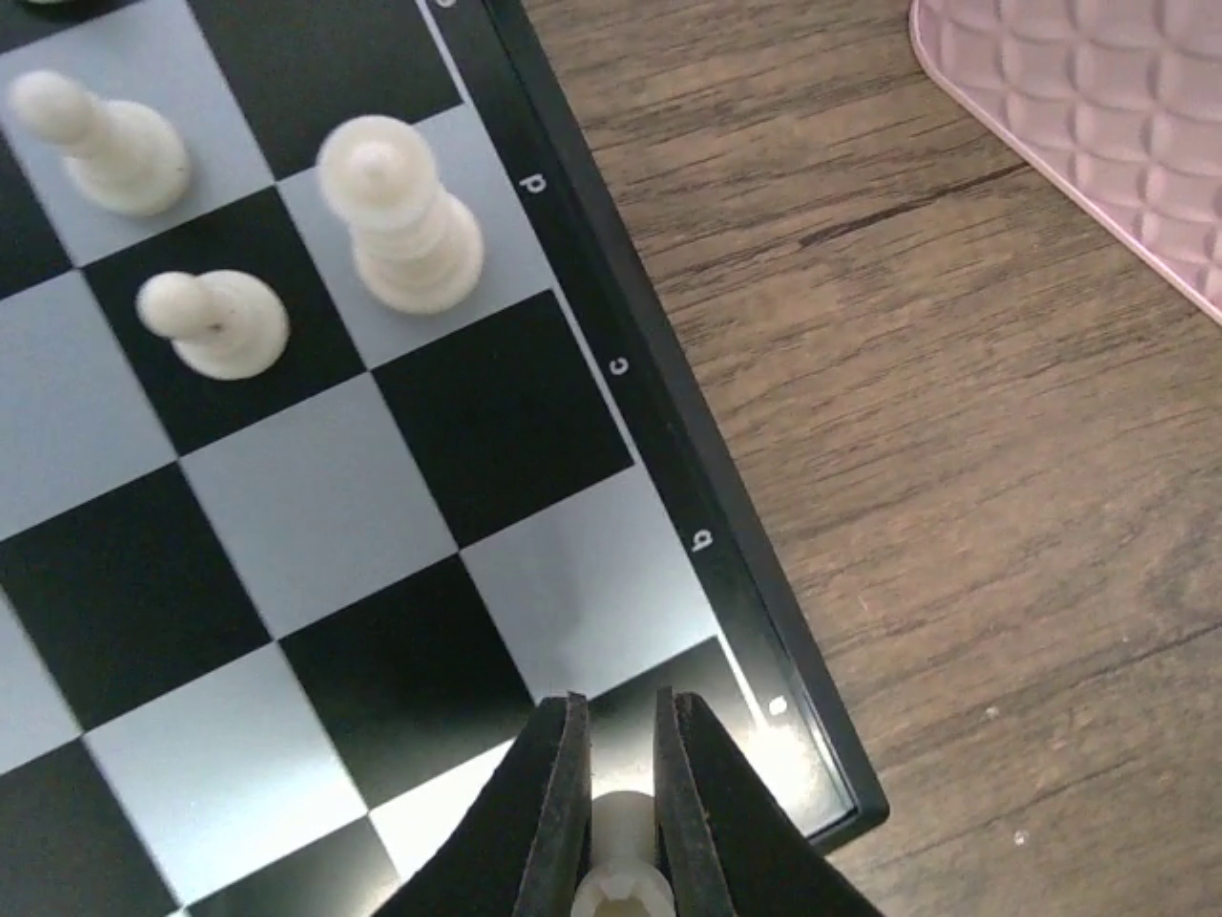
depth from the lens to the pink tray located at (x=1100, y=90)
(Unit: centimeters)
~12.3 centimeters.

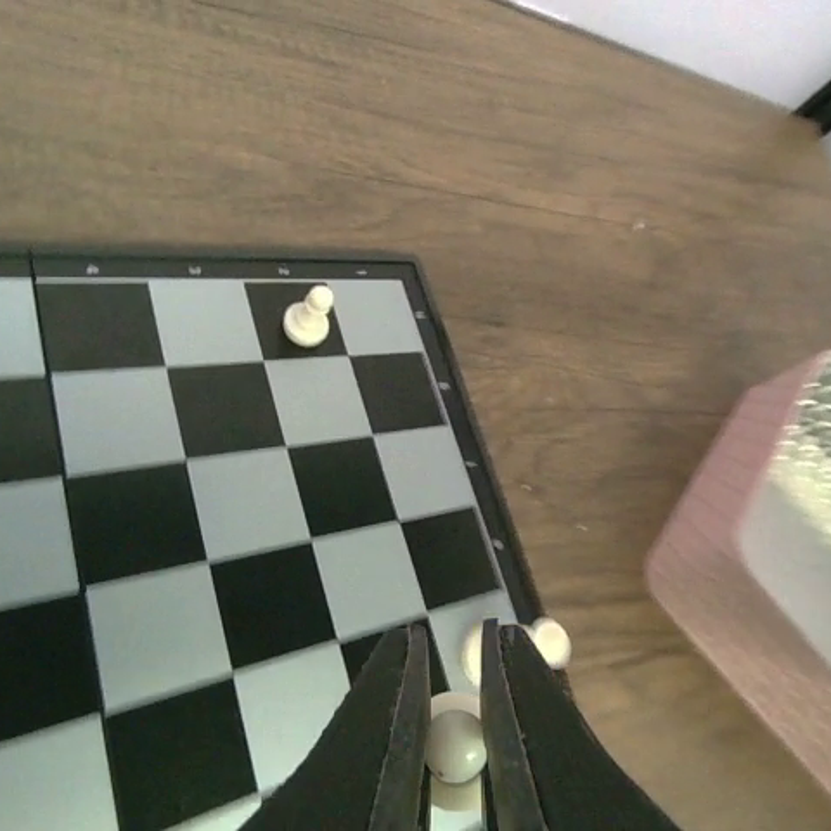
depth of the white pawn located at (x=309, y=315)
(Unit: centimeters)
~23.3 centimeters.

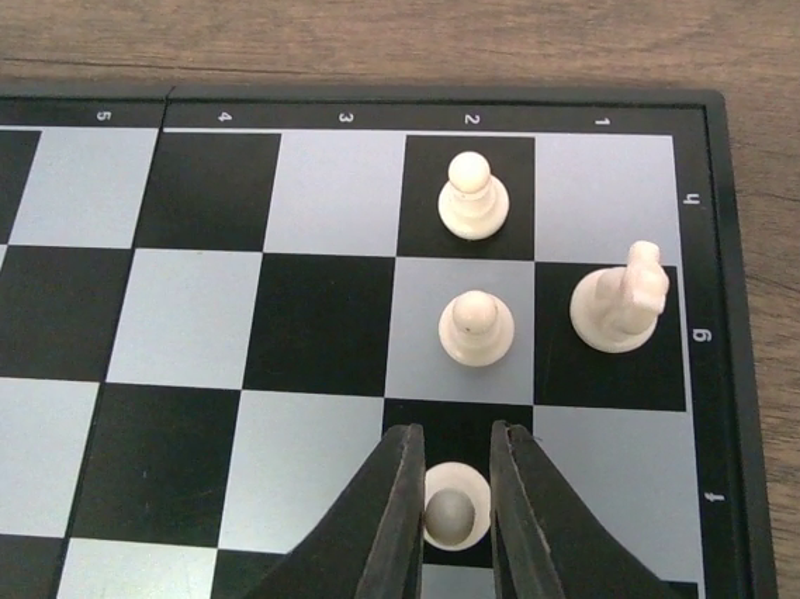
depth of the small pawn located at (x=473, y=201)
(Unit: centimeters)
~11.8 centimeters.

